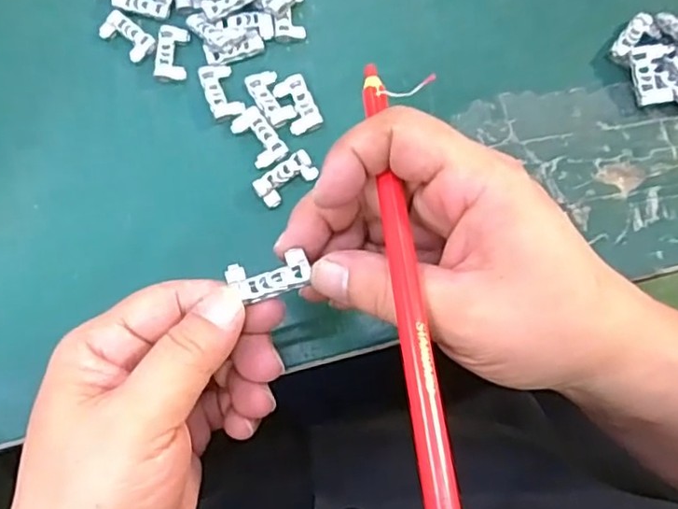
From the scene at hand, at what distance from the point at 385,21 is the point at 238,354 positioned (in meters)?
0.198

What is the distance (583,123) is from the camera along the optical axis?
0.315 m

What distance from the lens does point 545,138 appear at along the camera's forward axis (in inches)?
12.25

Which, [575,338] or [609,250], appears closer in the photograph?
[575,338]

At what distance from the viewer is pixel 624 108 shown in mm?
319

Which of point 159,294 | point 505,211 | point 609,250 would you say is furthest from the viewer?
point 609,250

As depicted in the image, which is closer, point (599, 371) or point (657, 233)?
point (599, 371)

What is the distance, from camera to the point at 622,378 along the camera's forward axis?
0.677 feet

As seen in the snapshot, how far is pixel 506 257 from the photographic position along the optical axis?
0.195 m

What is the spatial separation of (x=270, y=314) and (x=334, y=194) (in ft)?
0.159

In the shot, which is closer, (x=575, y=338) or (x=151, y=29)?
(x=575, y=338)

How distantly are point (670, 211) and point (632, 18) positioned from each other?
4.15 inches

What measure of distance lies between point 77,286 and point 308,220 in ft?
0.408

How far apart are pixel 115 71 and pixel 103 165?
0.173 ft

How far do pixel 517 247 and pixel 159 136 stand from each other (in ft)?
0.622

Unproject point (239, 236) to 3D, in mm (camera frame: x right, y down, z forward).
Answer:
(-47, -9, 288)

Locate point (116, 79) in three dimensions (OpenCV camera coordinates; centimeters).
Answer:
(-11.6, -9.1, 30.9)

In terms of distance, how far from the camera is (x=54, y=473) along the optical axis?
7.16 inches

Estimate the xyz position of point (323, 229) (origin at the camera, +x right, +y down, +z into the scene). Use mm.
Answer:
(-6, -10, 229)

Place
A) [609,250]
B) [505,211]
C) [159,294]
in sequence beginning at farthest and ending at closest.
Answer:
[609,250] > [159,294] > [505,211]

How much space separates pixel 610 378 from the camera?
206 mm

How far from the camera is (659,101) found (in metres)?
0.314

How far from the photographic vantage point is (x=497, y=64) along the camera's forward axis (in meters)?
0.322
